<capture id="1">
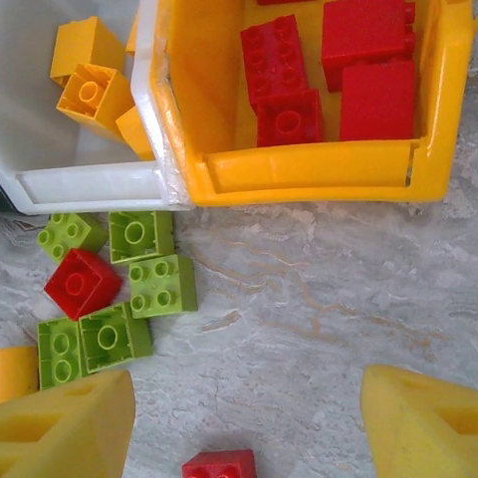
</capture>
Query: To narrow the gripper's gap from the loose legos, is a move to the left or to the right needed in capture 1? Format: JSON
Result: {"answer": "left"}
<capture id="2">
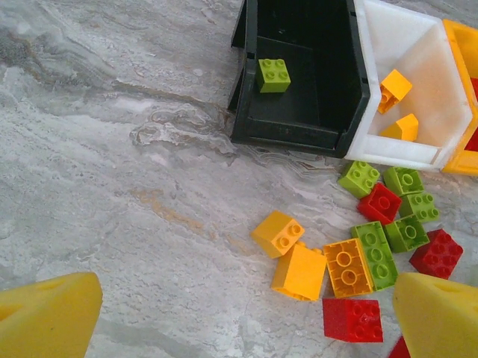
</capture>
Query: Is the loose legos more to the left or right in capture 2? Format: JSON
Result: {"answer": "right"}
